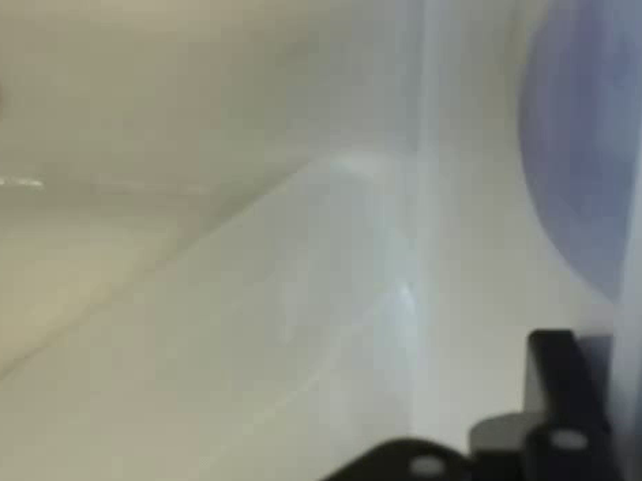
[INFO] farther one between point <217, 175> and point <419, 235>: Point <419, 235>
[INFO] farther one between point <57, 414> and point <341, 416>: Point <341, 416>
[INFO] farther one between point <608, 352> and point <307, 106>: Point <307, 106>
